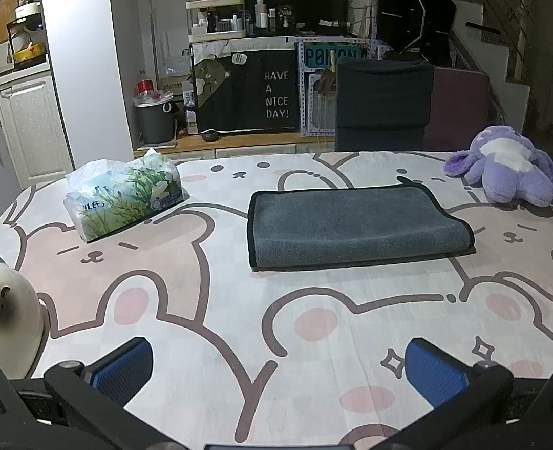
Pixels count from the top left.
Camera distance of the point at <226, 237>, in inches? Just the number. 20.5
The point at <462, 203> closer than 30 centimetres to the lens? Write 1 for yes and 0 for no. 0
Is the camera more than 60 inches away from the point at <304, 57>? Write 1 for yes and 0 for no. 1
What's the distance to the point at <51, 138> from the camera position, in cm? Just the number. 209.1
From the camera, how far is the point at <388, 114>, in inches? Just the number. 52.1
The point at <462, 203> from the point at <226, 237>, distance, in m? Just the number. 0.384
